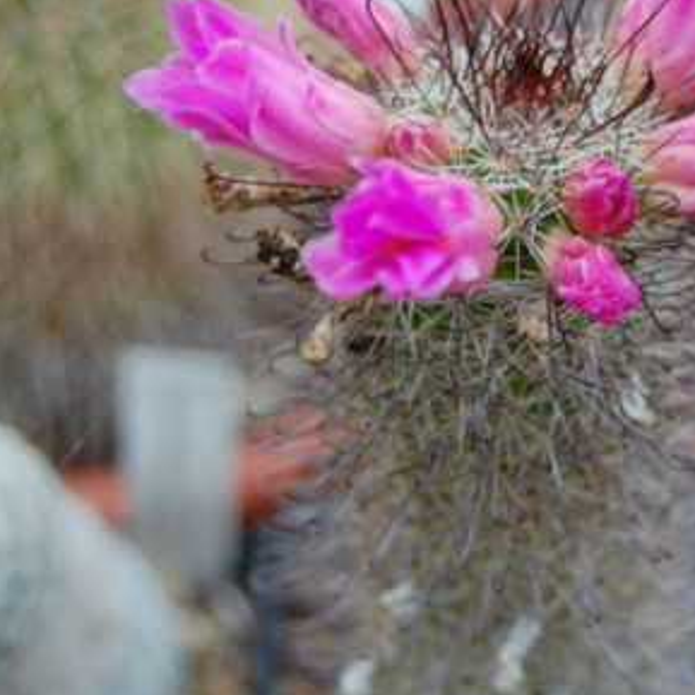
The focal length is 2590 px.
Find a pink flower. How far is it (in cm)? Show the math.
Pixel: (258, 94)
Edges: (171, 54), (378, 155)
Apparent size = √((378 - 171)² + (155 - 54)²) = 230 px
True size ≈ 2.5 cm
Depth = focal length × true size / apparent size = 2590 × 2.5 / 230 = 28.2 cm
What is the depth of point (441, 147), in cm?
28.8
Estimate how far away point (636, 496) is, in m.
0.325
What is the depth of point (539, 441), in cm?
30.7
